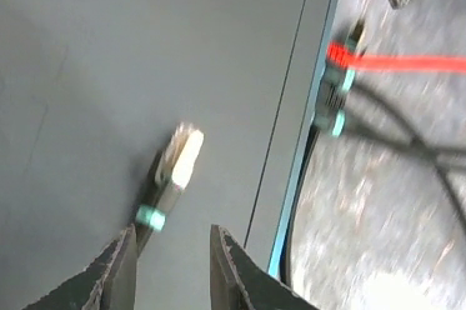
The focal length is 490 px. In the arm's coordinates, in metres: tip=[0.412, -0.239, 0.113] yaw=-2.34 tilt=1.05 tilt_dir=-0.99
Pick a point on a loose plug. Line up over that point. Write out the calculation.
Loose plug: at (176, 163)
Where the gripper would land: (119, 238)
Error right in the picture ≈ 0.021 m
Error up in the picture ≈ 0.031 m
Picture right, in the arm's axes = (cos(yaw), sin(yaw)) = (cos(-2.34), sin(-2.34)) = (-0.696, -0.718)
Picture up, in the arm's axes = (-sin(yaw), cos(yaw)) = (0.718, -0.696)
Move = error right * picture right + error up * picture up = 0.021 * (-0.696, -0.718) + 0.031 * (0.718, -0.696) = (0.008, -0.037) m
Goal = tip + move = (0.412, -0.239) + (0.008, -0.037) = (0.420, -0.276) m
Length of the move = sqrt(0.008^2 + (-0.037)^2) = 0.038 m
Lined up already (within 0.02 m)? 0.038 >= 0.02, so no
